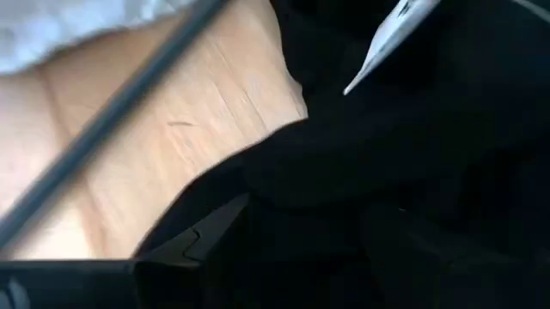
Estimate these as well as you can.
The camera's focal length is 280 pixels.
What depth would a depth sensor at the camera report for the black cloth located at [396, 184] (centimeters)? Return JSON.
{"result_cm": 11.1}
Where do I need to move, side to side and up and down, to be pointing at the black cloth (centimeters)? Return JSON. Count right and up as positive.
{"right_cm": 3.8, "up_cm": 0.6}
